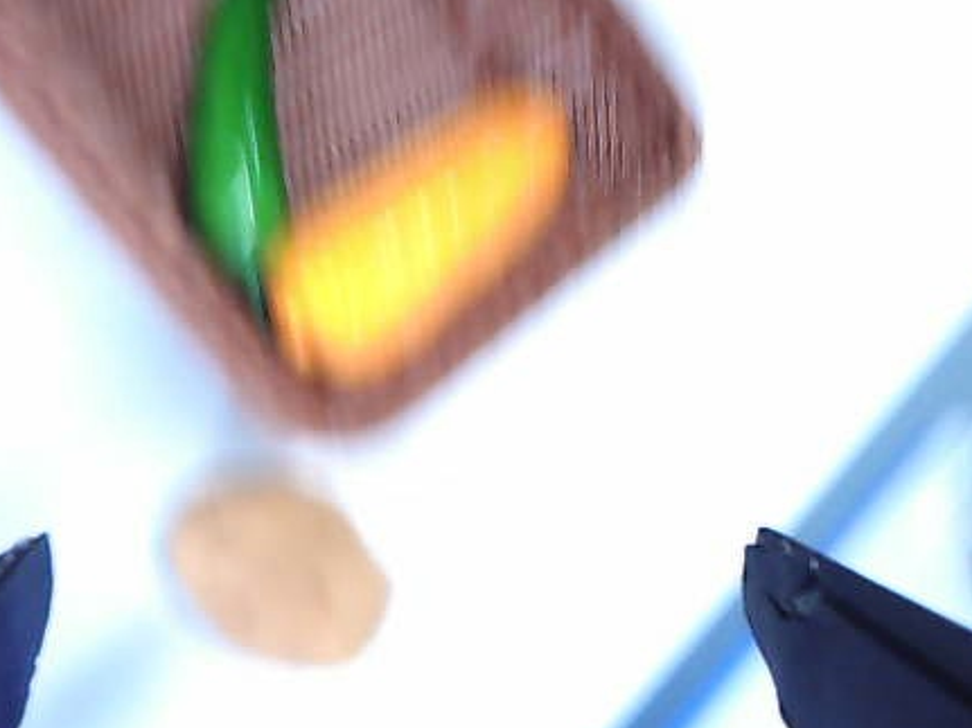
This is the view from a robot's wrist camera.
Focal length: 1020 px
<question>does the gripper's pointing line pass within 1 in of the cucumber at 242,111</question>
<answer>no</answer>
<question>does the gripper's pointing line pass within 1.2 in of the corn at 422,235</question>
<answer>yes</answer>
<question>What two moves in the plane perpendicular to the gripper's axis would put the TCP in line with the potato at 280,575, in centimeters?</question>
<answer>5 left, then 14 down</answer>
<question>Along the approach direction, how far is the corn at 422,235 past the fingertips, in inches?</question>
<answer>9</answer>
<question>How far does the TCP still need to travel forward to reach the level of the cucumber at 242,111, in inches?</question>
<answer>10</answer>
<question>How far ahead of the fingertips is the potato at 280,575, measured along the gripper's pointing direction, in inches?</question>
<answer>9</answer>
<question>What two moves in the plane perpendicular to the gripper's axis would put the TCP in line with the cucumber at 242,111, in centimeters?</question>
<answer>6 left, then 3 up</answer>
